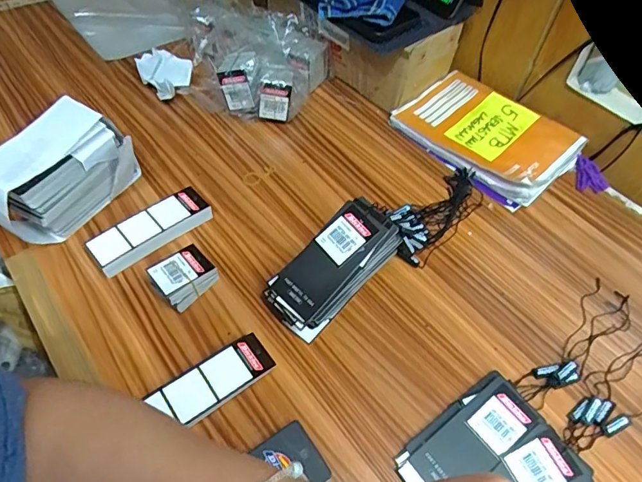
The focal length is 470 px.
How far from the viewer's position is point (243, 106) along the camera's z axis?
58.6 centimetres

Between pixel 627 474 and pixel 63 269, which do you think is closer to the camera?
pixel 627 474

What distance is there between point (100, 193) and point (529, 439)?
0.467 metres

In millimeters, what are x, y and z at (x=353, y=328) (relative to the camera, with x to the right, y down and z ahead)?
(30, 83, 439)

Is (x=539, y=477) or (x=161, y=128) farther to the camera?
(x=161, y=128)

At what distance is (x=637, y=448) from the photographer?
382 mm

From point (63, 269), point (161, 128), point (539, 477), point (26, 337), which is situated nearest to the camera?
point (539, 477)

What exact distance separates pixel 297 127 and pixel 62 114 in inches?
10.70

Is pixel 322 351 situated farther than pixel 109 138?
No

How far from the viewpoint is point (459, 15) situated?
57.9 cm

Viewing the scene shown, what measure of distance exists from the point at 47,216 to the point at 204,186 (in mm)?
161

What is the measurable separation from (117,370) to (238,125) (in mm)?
339

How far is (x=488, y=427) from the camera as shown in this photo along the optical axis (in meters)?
0.374

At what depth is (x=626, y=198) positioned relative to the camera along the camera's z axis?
22.21 inches

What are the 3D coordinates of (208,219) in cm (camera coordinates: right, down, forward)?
(-12.1, -2.3, 49.9)

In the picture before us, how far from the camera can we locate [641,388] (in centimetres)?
41.4

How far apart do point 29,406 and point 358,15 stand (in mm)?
491

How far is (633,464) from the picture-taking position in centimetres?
37.6

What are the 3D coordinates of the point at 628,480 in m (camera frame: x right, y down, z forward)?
(0.244, 0.189, 0.369)

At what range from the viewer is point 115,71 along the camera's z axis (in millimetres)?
653

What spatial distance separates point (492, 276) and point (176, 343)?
32.1cm

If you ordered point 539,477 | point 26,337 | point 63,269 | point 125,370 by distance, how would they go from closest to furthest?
1. point 539,477
2. point 125,370
3. point 63,269
4. point 26,337

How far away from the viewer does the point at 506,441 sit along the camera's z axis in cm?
36.9
